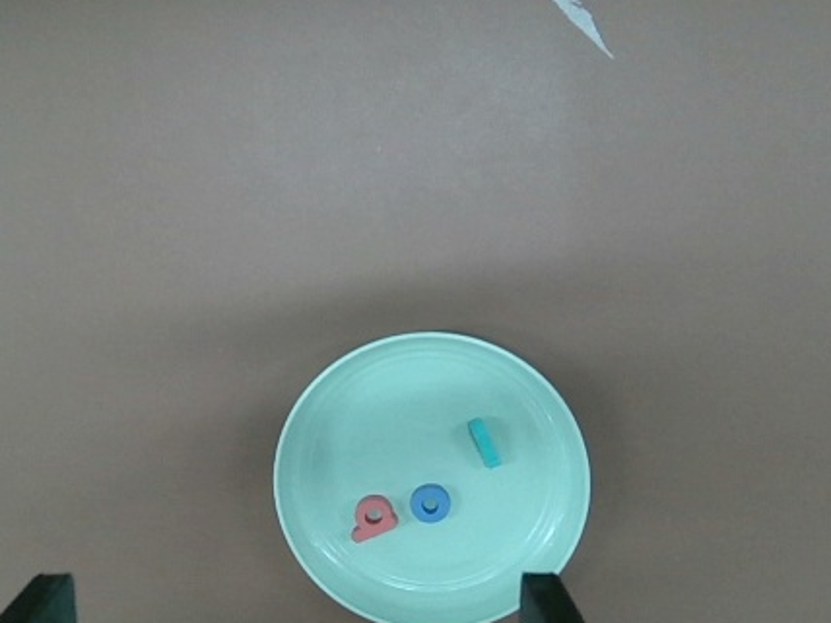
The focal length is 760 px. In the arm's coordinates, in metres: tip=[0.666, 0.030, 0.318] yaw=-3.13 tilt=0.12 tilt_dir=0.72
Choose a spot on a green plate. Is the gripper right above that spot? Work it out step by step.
Green plate: pixel (377, 424)
Where the gripper would land: (378, 317)
Error right in the image ~ 0.000 m
Error up in the image ~ -0.069 m
Image right, in the arm's axes = (cos(yaw), sin(yaw)) = (cos(-3.13), sin(-3.13)) = (-1.000, -0.012)
Image up, in the arm's axes = (-sin(yaw), cos(yaw)) = (0.012, -1.000)
Move = error right * image right + error up * image up = 0.000 * (-1.000, -0.012) + (-0.069) * (0.012, -1.000) = (-0.001, 0.069) m
Goal = tip + move = (0.666, 0.030) + (-0.001, 0.069) = (0.665, 0.099) m
Distance to move = sqrt((-0.001)**2 + 0.069**2) = 0.069 m
Lined up (within 0.02 m)? 0.069 >= 0.02, so no
